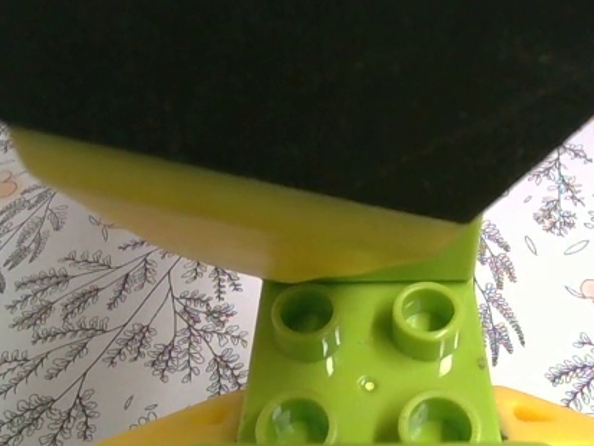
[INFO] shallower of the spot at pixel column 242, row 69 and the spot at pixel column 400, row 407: spot at pixel column 242, row 69
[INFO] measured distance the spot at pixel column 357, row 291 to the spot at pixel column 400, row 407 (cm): 2.0
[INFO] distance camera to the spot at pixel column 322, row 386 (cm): 7.2
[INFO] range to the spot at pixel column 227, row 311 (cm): 21.3
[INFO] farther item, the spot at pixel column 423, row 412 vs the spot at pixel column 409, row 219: spot at pixel column 423, row 412
